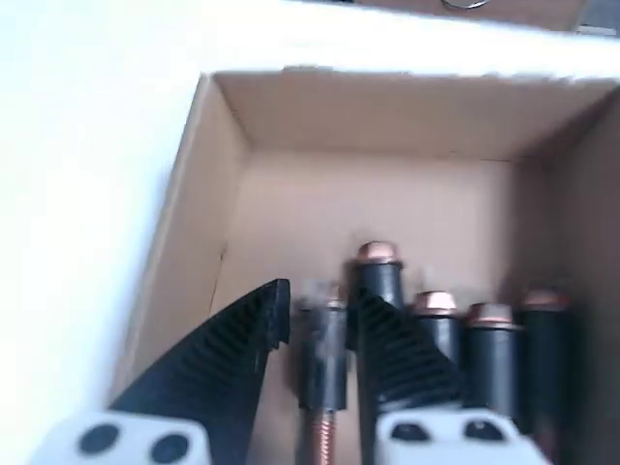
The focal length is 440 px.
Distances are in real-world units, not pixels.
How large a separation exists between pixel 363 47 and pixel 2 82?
0.212 meters

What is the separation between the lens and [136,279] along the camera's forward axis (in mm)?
200

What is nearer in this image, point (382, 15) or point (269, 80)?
point (269, 80)

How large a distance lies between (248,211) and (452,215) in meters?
0.092

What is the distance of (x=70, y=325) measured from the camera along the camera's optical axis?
195 mm

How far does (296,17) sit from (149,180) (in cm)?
12.2

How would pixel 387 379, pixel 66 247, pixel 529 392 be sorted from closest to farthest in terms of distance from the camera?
pixel 387 379
pixel 529 392
pixel 66 247

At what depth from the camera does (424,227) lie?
0.190 metres

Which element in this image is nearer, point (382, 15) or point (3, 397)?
point (3, 397)

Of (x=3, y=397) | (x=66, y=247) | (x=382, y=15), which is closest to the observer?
(x=3, y=397)

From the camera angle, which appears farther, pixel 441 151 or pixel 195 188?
pixel 441 151

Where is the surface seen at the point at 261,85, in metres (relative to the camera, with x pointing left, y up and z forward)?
(0.023, 0.057, 0.170)

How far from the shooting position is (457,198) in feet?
0.631

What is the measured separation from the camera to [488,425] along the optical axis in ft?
0.253

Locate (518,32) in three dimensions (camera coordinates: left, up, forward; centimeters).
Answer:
(-10.2, 10.2, 22.3)

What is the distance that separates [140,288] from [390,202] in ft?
0.357

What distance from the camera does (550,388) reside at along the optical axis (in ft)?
0.482

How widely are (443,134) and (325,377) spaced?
0.355 ft

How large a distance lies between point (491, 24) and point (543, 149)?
8.6cm

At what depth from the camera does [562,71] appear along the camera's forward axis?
8.30 inches

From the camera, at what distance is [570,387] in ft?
0.486

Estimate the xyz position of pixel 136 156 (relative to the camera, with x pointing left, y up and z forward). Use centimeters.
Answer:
(9.4, 3.9, 22.5)

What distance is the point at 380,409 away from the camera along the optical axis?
0.269 ft
